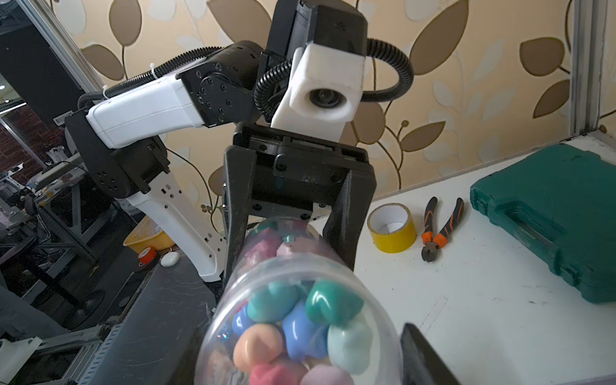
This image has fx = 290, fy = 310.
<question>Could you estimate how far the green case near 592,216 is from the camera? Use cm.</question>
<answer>It's 42.7 cm away.</answer>
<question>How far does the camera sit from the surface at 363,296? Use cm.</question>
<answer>9.4 cm, roughly.</answer>
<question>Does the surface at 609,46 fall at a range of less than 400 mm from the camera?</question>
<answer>No.</answer>
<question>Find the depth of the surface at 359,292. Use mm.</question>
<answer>Estimated at 94 mm.</answer>
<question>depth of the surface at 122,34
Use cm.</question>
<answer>The camera is 63.0 cm from the surface at 122,34.</answer>
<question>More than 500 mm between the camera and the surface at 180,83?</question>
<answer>No.</answer>
